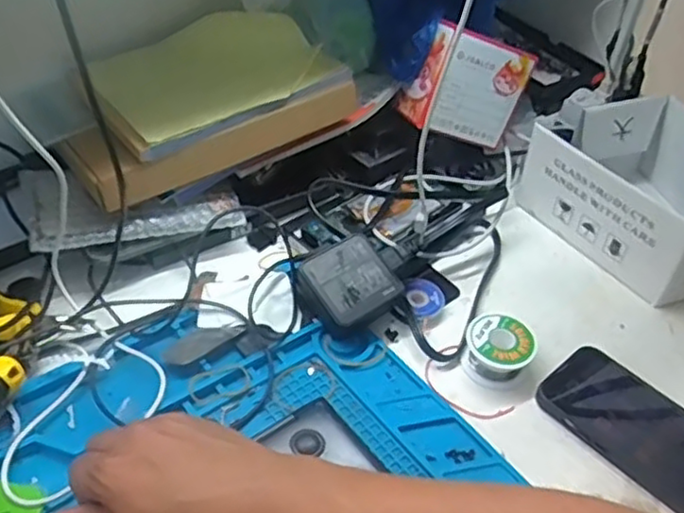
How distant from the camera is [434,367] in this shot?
0.525m

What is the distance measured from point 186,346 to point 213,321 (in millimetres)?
29

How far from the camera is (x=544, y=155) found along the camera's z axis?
2.068 ft

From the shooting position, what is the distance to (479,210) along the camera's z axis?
652 mm

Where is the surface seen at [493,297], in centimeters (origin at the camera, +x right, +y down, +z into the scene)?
(13.6, 3.7, 60.2)

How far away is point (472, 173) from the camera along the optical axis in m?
0.709

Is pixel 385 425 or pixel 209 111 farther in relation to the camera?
pixel 209 111

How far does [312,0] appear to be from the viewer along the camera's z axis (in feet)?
2.175

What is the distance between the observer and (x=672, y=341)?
560 millimetres

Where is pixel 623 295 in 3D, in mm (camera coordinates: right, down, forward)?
(252, 35, 601)

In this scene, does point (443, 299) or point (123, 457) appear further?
point (443, 299)

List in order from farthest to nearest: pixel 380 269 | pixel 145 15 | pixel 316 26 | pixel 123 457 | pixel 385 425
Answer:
pixel 316 26, pixel 145 15, pixel 380 269, pixel 385 425, pixel 123 457

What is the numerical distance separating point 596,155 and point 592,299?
6.31 inches

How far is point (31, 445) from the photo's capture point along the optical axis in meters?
0.449

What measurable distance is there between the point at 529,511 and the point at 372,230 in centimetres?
32.9

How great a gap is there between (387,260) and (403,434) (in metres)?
0.146

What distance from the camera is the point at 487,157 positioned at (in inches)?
28.08

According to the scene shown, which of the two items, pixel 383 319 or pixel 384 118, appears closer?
pixel 383 319

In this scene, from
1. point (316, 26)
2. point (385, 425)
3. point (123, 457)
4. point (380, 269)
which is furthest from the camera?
point (316, 26)

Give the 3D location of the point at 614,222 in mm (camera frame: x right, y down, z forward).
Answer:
(239, -29, 590)

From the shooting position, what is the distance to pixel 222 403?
486 mm

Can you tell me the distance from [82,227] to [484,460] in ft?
1.188

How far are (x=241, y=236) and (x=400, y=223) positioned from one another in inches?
5.80
